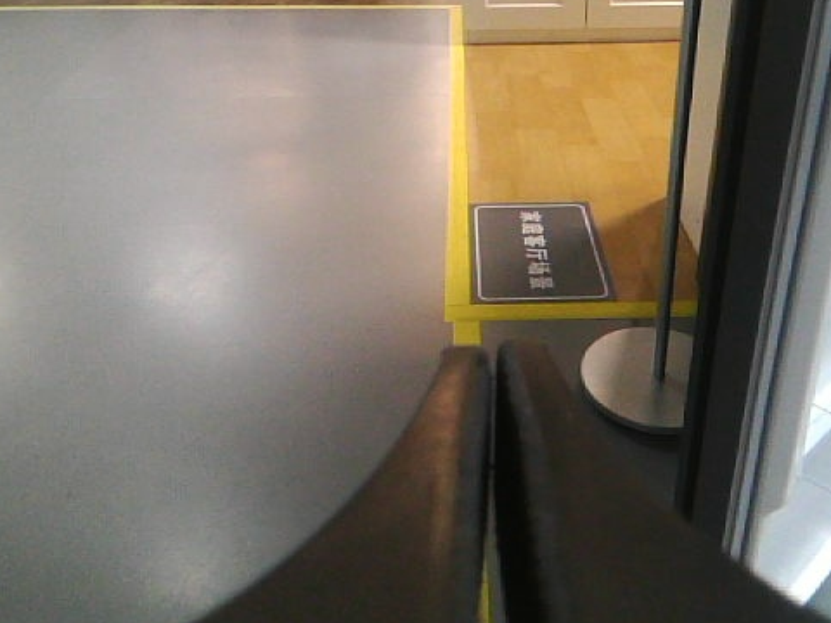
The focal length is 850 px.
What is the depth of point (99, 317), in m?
1.75
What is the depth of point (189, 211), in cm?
215.4
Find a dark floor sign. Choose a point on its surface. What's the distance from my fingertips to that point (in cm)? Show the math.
Where the fingertips would meet: pixel (492, 414), depth ≈ 12.0 cm
Dark floor sign: pixel (535, 253), depth ≈ 194.3 cm
Forward = object depth - fingertip depth = 194.3 - 12.0 = 182.3 cm
Right of the fingertips ≈ 10.3 cm
Down from the fingertips ≈ 9.0 cm
Straight-line distance = sqrt(forward^2 + right^2 + down^2) = sqrt(182.3^2 + 10.3^2 + 9.0^2) = 182.8 cm
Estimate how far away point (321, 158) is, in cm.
242.7
